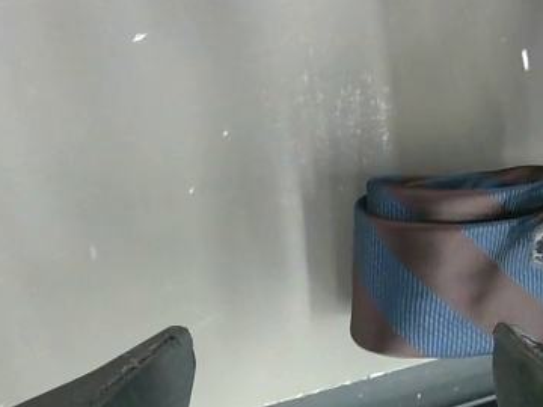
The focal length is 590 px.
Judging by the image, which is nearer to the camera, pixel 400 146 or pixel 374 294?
pixel 374 294

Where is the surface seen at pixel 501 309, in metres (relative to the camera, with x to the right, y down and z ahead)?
(0.075, 0.034, 0.182)

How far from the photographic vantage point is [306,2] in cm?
20.7

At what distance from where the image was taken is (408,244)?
18.3cm

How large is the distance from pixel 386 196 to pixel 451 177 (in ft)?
0.092

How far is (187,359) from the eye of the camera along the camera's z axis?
14.4 cm

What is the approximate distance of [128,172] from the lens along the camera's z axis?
20.6 cm

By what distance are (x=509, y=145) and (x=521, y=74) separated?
0.027m

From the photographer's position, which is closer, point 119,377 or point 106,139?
point 119,377

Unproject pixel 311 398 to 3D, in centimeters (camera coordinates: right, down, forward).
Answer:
(1.7, 8.2, 24.2)

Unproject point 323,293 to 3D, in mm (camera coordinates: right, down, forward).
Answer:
(20, 35, 228)

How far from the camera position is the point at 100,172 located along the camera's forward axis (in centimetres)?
20.5

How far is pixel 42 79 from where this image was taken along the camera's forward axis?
19.6 centimetres

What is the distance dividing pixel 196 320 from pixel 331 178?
72 millimetres

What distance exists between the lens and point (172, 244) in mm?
213

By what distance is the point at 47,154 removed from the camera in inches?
7.89

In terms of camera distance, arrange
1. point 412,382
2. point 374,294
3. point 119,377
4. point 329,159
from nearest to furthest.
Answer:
1. point 119,377
2. point 374,294
3. point 329,159
4. point 412,382

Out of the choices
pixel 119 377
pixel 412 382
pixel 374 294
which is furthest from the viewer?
pixel 412 382

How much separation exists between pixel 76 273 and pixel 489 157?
6.34 inches

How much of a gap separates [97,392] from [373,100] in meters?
0.151

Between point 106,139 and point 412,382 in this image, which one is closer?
point 106,139

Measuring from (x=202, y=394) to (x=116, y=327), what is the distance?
4.2 cm

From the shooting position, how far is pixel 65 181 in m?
0.203
